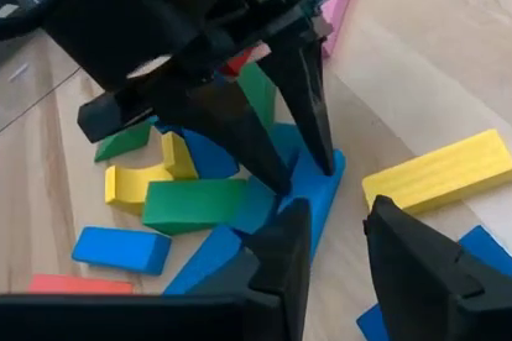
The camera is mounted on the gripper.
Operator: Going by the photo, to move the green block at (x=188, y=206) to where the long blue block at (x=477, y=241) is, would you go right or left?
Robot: right
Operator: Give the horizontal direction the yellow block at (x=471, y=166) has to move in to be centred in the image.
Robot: left
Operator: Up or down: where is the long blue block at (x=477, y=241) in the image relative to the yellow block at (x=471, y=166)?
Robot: down
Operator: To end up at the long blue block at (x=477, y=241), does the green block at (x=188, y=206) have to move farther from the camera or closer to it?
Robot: closer
